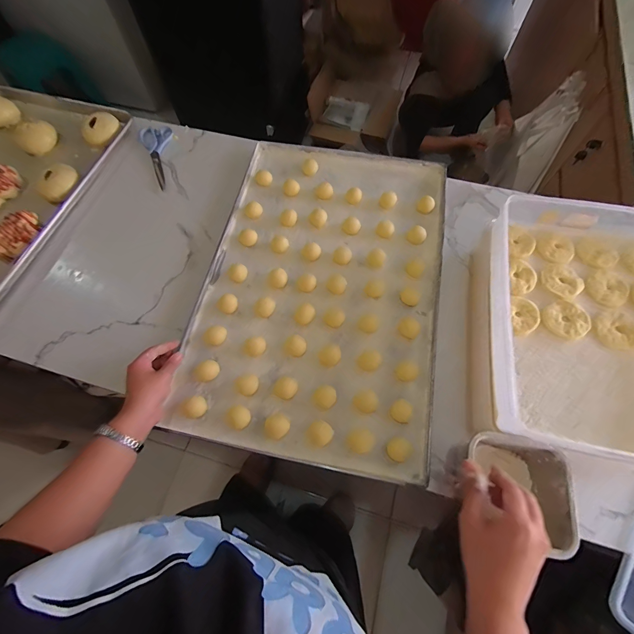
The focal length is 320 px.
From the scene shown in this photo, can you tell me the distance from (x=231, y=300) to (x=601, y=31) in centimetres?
132.1

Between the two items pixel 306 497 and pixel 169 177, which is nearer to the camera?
pixel 169 177

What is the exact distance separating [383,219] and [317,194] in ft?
0.460

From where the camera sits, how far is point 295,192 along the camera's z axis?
2.155 feet

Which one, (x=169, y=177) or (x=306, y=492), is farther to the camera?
(x=306, y=492)

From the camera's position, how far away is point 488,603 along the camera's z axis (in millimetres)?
295

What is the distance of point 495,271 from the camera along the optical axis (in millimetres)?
491

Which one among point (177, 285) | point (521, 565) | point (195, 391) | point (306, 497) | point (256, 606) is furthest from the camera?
point (306, 497)

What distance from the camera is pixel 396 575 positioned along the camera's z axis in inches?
41.67

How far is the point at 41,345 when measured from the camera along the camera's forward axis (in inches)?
21.49

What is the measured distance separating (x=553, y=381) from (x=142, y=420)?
554 millimetres

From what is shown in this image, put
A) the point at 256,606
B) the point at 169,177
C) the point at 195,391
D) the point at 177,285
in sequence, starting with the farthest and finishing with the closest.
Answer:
the point at 169,177 → the point at 177,285 → the point at 195,391 → the point at 256,606

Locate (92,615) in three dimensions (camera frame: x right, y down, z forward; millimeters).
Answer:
(-122, 162, 175)

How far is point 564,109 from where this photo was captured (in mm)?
967

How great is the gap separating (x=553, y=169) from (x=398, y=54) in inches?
59.22

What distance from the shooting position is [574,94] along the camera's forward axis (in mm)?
964

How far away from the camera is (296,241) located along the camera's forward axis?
0.621 metres

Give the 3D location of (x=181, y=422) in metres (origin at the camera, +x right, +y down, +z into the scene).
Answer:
(-0.206, 0.162, 0.493)

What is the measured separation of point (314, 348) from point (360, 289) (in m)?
0.134

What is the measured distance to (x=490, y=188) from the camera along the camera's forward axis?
670 mm

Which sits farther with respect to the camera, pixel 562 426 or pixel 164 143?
pixel 164 143

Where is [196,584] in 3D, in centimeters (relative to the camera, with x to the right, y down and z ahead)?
(-7.6, 16.9, 20.4)

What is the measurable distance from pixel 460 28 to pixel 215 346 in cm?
148.8
